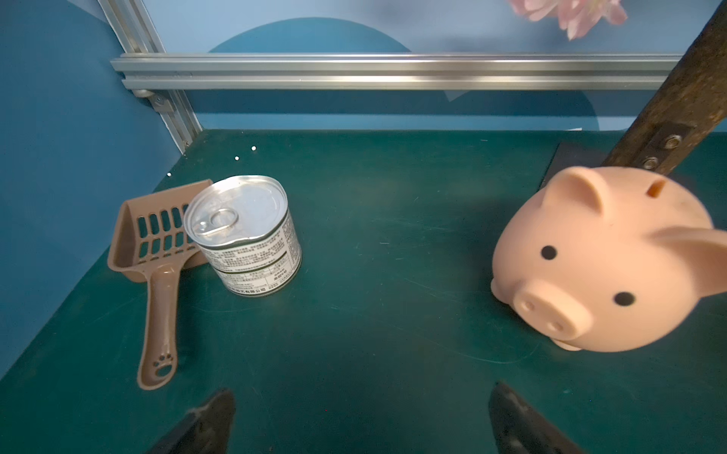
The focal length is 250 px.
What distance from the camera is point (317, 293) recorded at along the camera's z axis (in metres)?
0.212

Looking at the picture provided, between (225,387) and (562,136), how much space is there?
46.5 cm

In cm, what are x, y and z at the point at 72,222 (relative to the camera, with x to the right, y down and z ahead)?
(-29.2, -1.2, 25.7)

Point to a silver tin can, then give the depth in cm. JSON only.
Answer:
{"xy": [244, 232], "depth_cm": 17.2}

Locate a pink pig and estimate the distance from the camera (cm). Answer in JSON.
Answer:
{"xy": [613, 267], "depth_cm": 12.2}

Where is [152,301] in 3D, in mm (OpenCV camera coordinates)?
(-151, 46, 184)

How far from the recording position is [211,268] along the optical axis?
0.746 ft

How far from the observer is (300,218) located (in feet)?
0.871

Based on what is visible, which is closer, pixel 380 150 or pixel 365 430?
pixel 365 430

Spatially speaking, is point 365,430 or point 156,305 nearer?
point 365,430

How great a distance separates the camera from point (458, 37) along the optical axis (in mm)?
342

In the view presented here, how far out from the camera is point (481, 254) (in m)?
0.235

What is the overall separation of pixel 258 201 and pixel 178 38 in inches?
12.66

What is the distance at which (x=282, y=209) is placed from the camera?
18.2 cm

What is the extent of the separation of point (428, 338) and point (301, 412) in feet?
0.323

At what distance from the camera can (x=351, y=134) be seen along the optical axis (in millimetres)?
359

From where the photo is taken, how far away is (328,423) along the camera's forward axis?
0.517ft

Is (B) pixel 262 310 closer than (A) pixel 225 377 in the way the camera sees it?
No

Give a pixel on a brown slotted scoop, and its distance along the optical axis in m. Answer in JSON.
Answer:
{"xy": [157, 267], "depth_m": 0.199}

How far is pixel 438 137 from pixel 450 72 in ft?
0.257
